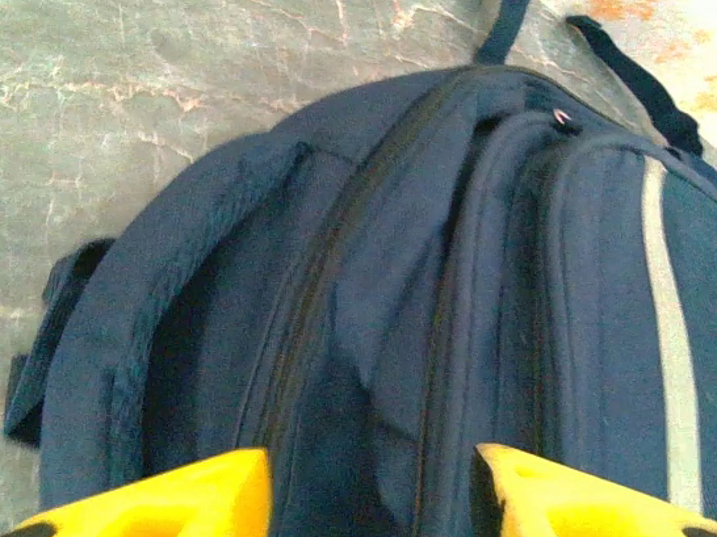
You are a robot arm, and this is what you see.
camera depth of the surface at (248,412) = 5.0in
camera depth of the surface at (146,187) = 7.4in
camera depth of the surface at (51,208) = 6.7in
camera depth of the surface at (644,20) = 14.1in
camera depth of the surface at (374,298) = 5.4in
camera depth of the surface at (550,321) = 5.6in
